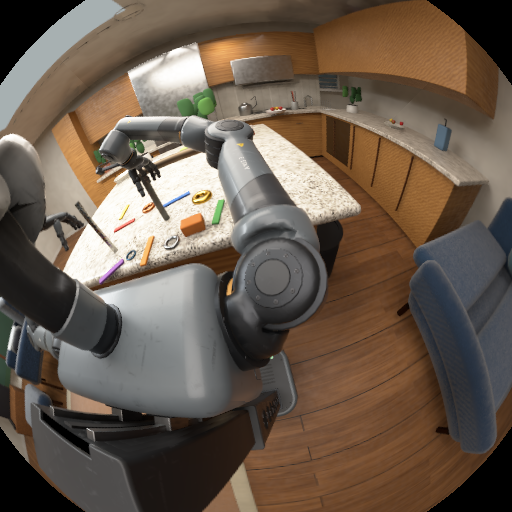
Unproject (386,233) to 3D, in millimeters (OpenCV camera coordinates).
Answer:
(1443, -249, 1690)

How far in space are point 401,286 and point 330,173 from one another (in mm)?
2059

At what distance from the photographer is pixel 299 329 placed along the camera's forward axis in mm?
1296

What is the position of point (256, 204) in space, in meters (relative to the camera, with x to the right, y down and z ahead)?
(0.001, -0.059, 0.209)

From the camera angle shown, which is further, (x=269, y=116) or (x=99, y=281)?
(x=269, y=116)

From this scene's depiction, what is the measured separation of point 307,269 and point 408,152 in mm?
1971

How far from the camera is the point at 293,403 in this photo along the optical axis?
0.787m

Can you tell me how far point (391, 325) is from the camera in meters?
1.130

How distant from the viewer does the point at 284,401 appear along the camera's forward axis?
803 mm

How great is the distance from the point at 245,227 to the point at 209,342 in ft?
0.394

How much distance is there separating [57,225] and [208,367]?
26.12 inches

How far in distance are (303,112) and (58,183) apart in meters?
5.627

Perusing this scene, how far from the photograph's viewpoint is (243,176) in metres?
0.230

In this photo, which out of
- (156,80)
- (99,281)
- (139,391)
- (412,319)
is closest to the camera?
(139,391)

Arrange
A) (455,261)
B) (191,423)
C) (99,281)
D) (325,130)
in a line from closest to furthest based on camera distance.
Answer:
(191,423), (99,281), (455,261), (325,130)

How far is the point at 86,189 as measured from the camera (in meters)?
2.358

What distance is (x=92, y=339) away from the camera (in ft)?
0.372

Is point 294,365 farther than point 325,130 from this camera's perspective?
No

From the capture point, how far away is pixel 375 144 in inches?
60.88

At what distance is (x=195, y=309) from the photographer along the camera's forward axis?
157 millimetres

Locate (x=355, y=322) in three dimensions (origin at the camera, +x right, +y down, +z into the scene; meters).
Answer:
(0.770, 0.514, 1.230)

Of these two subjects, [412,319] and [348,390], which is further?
[412,319]

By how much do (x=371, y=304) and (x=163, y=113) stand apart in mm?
3433
